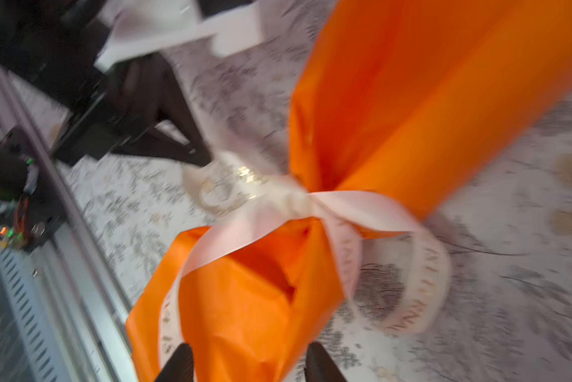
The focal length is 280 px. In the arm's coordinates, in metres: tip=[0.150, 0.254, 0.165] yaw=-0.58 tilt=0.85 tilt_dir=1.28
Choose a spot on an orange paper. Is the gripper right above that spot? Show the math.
Orange paper: at (235, 304)
Going straight down, the gripper lands at: (290, 334)
Error right in the picture ~ -0.038 m
Error up in the picture ~ 0.018 m
Picture right, in the arm's axes = (cos(yaw), sin(yaw)) = (cos(-0.58), sin(-0.58)) = (0.836, -0.548)
Picture up, in the arm's axes = (-sin(yaw), cos(yaw)) = (0.548, 0.836)
Move = error right * picture right + error up * picture up = -0.038 * (0.836, -0.548) + 0.018 * (0.548, 0.836) = (-0.022, 0.036) m
Target = tip + move = (0.150, 0.254) + (-0.022, 0.036) = (0.128, 0.290) m
Distance to move = sqrt((-0.022)**2 + 0.036**2) = 0.042 m
Lined up (within 0.02 m)? 0.042 >= 0.02, so no
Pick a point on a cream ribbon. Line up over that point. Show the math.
Cream ribbon: at (290, 202)
Going straight down, the gripper lands at: (290, 334)
Error right in the picture ~ 0.007 m
Error up in the picture ~ 0.081 m
Picture right, in the arm's axes = (cos(yaw), sin(yaw)) = (cos(-0.58), sin(-0.58)) = (0.836, -0.548)
Picture up, in the arm's axes = (-sin(yaw), cos(yaw)) = (0.548, 0.836)
Move = error right * picture right + error up * picture up = 0.007 * (0.836, -0.548) + 0.081 * (0.548, 0.836) = (0.050, 0.064) m
Target = tip + move = (0.150, 0.254) + (0.050, 0.064) = (0.200, 0.318) m
Distance to move = sqrt(0.050**2 + 0.064**2) = 0.081 m
Already lined up (within 0.02 m)? 0.081 >= 0.02, so no
